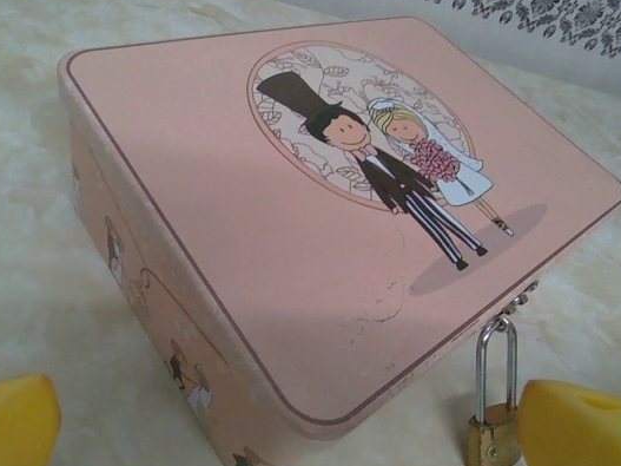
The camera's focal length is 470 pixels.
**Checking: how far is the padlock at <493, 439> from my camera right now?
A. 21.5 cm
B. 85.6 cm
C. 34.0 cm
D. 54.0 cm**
A. 21.5 cm

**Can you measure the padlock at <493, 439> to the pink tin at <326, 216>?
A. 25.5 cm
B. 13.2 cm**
B. 13.2 cm

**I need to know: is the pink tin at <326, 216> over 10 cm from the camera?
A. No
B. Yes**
B. Yes

